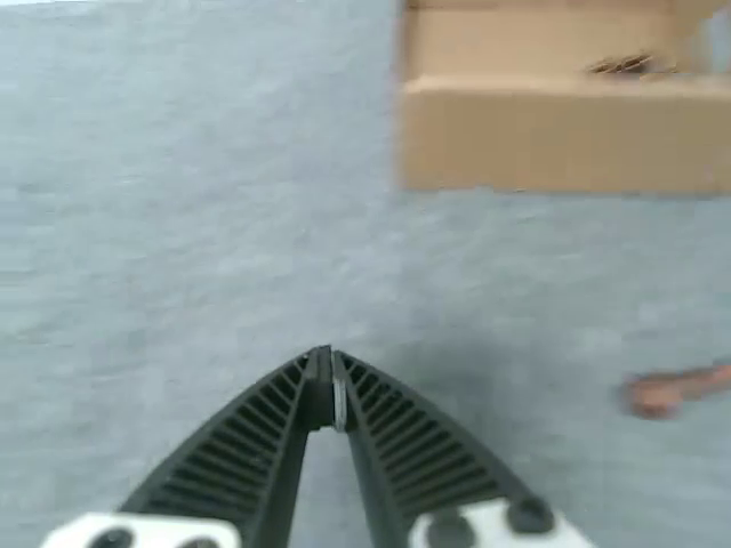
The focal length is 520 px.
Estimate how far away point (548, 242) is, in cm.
22.4
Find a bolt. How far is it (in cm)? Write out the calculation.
Pixel: (677, 391)
Opposite edges: (673, 372), (680, 410)
Size in the image = √((680 − 673)² + (410 − 372)²) = 39 px
Real size ≈ 1.5 cm
Depth = focal length × real size / size in the image = 520 × 1.5 / 39 = 20.0 cm
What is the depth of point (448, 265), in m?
0.21
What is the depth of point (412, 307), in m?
0.20
